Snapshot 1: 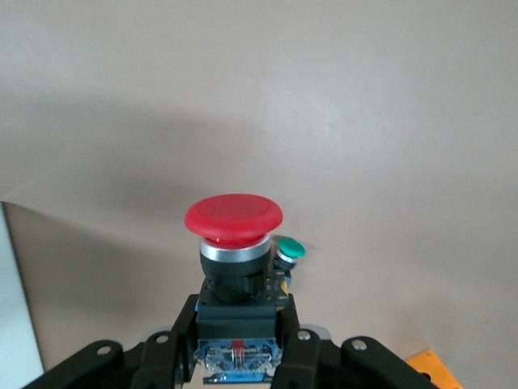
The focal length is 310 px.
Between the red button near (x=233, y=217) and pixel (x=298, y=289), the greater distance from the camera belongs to pixel (x=298, y=289).
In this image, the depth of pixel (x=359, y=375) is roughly 99 mm.
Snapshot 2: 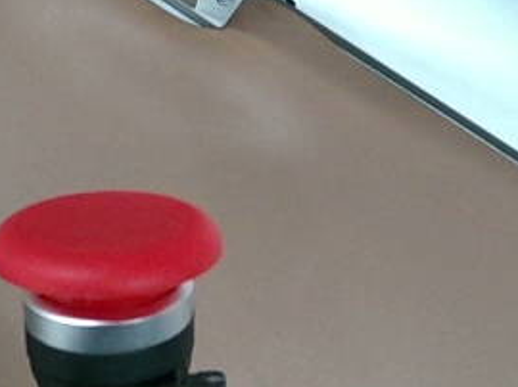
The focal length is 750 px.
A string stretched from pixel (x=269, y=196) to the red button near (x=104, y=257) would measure 362 mm.
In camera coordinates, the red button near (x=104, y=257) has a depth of 120 mm.
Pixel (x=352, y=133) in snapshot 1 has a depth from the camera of 394 mm.
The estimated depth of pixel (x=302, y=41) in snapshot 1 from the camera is 367 mm.
